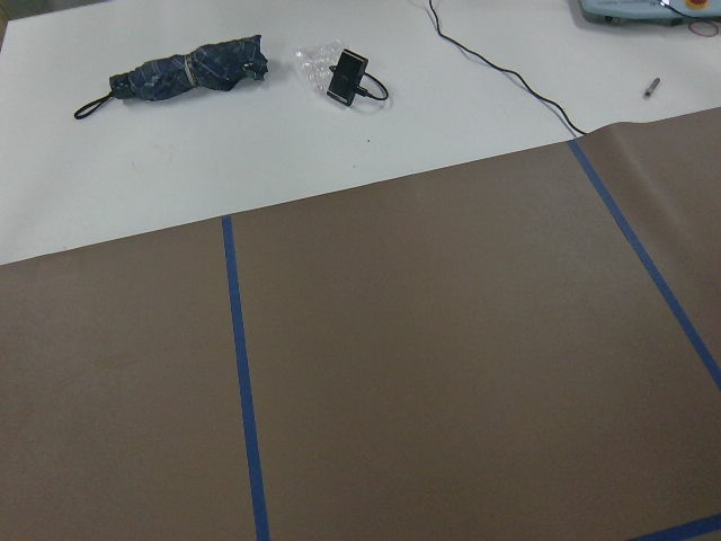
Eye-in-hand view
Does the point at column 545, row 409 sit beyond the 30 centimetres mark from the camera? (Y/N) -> Y.
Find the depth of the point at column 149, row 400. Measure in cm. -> Approximately 46.8 centimetres.
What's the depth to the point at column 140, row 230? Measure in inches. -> Approximately 27.9 inches.
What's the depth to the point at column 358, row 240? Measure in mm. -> Approximately 545 millimetres.
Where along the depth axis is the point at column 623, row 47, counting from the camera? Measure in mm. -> Approximately 838 millimetres.
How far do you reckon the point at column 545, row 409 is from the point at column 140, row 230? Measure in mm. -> Approximately 554 millimetres.
